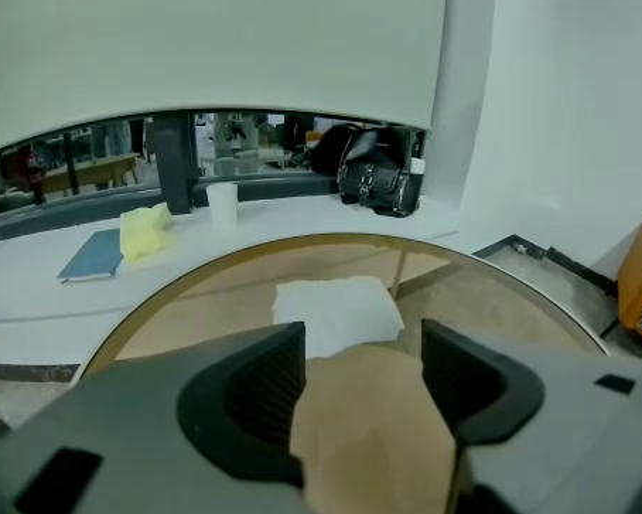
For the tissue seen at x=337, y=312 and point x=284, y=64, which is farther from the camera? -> point x=284, y=64
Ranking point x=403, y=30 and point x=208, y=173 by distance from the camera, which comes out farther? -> point x=208, y=173
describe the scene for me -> A gripper with two black jaws points at a round table with a pale, torn-looking sheet lying on it. Behind it is a white ledge holding a flat blue item, a crumpled yellow piece, a cup and a black bag. A partly lowered blind covers most of the window, and a room with tables shows through the glass below it.
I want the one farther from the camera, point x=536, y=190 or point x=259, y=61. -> point x=536, y=190
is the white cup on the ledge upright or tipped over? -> The white cup is standing upright.
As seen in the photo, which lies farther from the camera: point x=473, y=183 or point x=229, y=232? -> point x=473, y=183
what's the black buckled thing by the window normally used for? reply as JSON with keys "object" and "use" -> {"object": "black bag", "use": "carrying personal belongings"}
